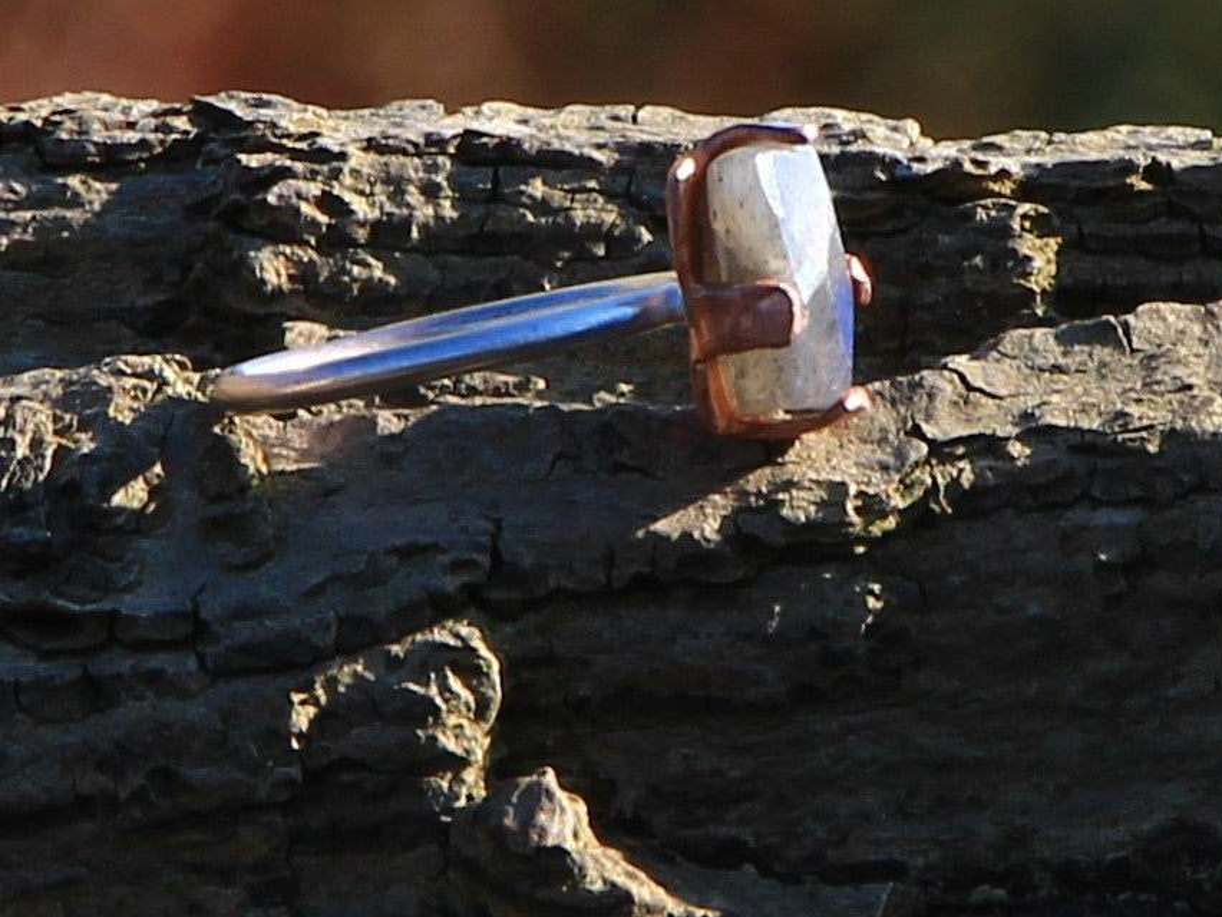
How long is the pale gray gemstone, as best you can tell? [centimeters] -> My estimate is 1.1cm.
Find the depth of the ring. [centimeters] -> 14.2cm from the camera.
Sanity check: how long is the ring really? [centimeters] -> I'd say 2.6cm.
